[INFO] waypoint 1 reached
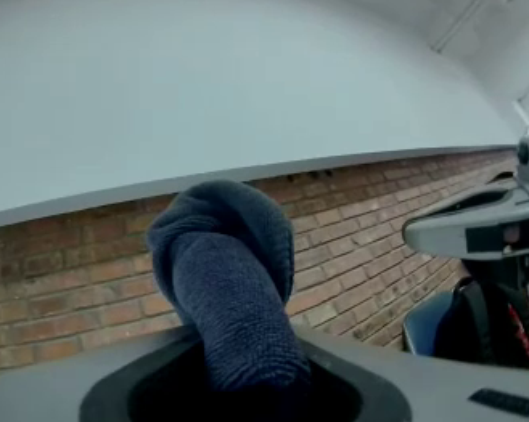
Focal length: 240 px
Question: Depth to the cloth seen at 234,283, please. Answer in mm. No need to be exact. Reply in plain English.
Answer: The depth of the cloth seen at 234,283 is 85 mm.

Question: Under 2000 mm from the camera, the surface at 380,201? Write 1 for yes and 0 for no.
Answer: 1

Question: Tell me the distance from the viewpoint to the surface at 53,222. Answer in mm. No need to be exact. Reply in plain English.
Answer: The surface at 53,222 lies at roughly 529 mm from the camera.

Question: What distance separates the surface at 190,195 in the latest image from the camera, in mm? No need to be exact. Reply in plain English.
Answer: From the look of it, the surface at 190,195 in the latest image is 112 mm from the camera.

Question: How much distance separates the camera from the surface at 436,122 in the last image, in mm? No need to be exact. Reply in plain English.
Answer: The depth at the surface at 436,122 in the last image is 1300 mm.

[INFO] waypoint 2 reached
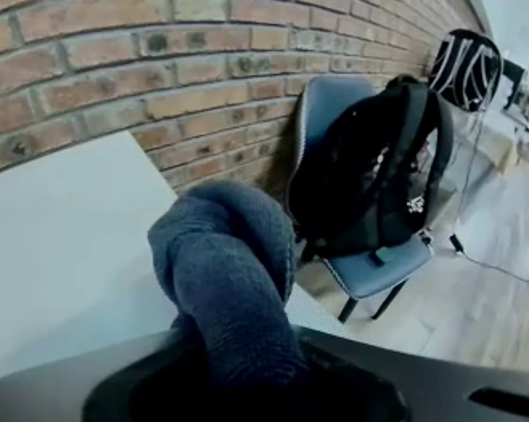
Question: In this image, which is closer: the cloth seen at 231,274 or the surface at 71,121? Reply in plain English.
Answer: In this photo, of the cloth seen at 231,274 and the surface at 71,121, the one closer to the camera is the cloth seen at 231,274.

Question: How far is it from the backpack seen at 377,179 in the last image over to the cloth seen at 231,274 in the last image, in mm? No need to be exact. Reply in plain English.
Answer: The vector from the backpack seen at 377,179 in the last image to the cloth seen at 231,274 in the last image has a length of 512 mm.

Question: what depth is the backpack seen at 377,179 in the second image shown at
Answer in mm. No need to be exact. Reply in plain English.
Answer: The photo places the backpack seen at 377,179 in the second image shown at a depth of 518 mm.

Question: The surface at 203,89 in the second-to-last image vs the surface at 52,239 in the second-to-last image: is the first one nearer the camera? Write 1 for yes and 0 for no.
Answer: 0

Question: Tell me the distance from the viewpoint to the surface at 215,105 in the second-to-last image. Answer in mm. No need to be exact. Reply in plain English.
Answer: The depth at the surface at 215,105 in the second-to-last image is 709 mm.

